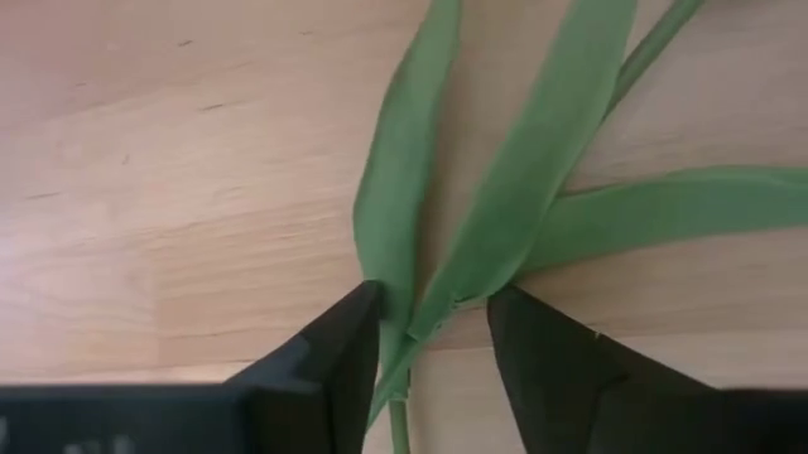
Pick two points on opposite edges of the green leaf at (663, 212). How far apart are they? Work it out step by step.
Actual size ≈ 1.4 cm
Endpoints: (658, 178), (669, 242)
Size in the image = √((669 − 658)² + (242 − 178)²) = 65 px
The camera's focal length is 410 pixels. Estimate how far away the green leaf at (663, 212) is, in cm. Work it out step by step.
Distance from the camera = focal length × actual size ÷ size in the image = 410 × 1.4 ÷ 65 = 8.8 cm
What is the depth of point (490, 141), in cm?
9.6
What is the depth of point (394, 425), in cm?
11.0
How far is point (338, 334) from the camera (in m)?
0.070
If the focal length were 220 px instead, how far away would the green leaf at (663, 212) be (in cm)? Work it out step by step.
Distance from the camera = focal length × actual size ÷ size in the image = 220 × 1.4 ÷ 65 = 4.7 cm
